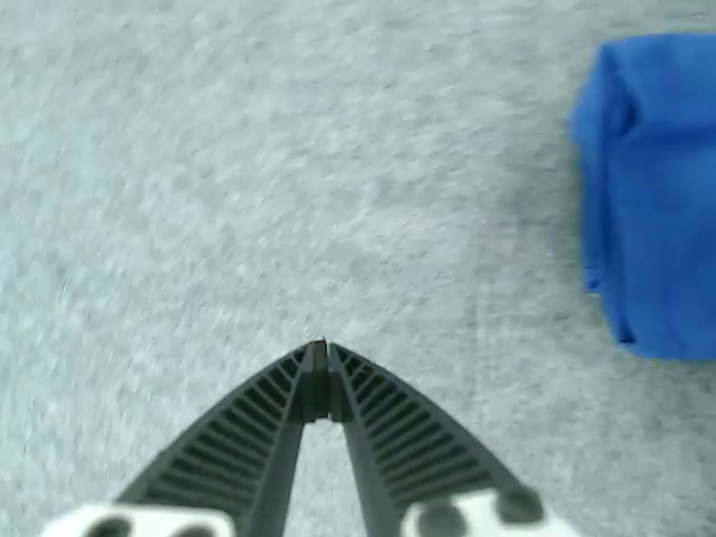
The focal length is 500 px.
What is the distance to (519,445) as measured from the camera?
0.258 metres

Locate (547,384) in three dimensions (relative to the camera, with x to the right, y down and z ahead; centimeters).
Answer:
(9.7, 5.8, 25.7)

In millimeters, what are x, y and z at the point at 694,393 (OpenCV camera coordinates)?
(160, 58, 239)

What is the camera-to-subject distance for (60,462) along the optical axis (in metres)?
0.333

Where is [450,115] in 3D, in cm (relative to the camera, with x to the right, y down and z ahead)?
(5.2, -8.5, 27.8)

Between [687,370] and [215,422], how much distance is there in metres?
0.234

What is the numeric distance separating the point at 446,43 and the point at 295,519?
11.06 inches

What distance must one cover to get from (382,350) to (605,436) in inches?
4.65

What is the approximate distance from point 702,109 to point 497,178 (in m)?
0.092

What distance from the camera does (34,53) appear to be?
0.363 m

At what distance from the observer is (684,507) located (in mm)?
237

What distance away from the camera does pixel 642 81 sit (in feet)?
0.738

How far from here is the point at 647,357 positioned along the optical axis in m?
0.235

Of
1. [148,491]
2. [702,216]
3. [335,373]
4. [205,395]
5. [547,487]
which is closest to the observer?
[148,491]

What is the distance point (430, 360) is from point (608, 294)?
93mm

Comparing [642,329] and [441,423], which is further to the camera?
[642,329]

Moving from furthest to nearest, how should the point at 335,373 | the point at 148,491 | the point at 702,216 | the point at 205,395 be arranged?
1. the point at 205,395
2. the point at 702,216
3. the point at 335,373
4. the point at 148,491

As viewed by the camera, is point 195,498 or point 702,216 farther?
point 702,216

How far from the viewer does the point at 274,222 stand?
0.303 meters

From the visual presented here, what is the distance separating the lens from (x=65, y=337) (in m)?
0.340

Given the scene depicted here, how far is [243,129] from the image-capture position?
0.313m

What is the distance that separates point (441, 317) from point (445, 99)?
0.120 meters

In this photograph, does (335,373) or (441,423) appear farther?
(335,373)
